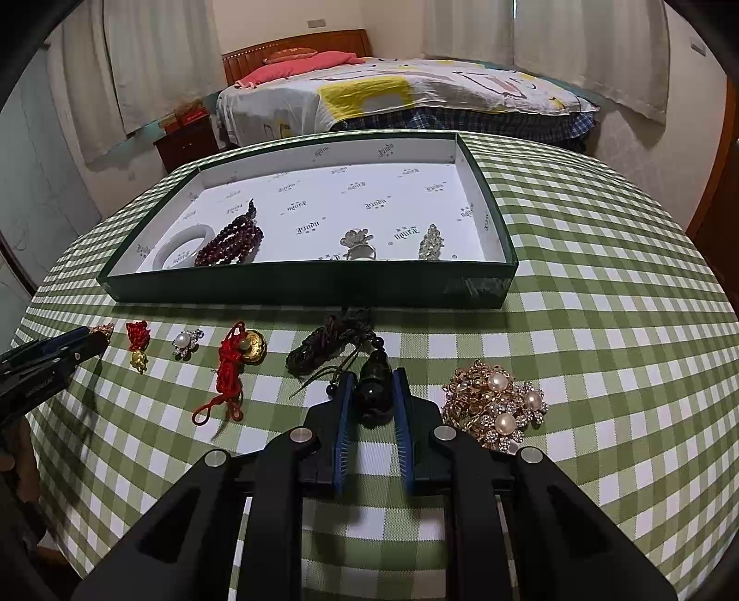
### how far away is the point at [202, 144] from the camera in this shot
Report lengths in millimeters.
1549 mm

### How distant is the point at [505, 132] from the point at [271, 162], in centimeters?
78.7 cm

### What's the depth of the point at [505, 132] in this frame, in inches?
27.6 in

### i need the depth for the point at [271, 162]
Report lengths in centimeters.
28.7 cm

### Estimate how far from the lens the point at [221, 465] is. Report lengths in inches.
2.4 in

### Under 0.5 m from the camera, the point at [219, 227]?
yes

